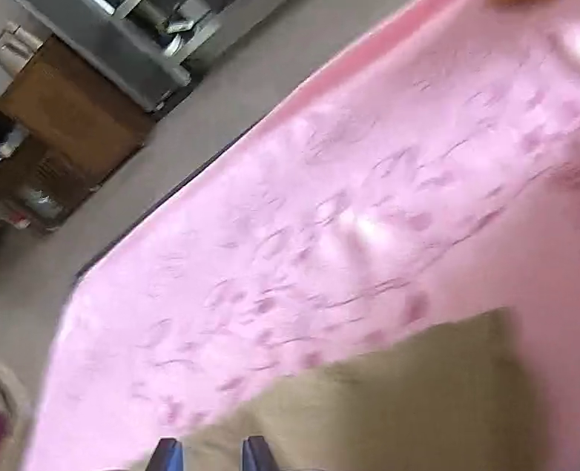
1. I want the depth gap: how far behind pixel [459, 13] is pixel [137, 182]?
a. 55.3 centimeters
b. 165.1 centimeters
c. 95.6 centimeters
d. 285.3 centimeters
b. 165.1 centimeters
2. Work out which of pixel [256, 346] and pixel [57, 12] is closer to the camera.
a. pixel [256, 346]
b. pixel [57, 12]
a. pixel [256, 346]
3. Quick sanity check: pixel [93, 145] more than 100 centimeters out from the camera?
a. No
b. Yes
b. Yes
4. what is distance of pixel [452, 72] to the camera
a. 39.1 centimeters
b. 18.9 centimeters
a. 39.1 centimeters
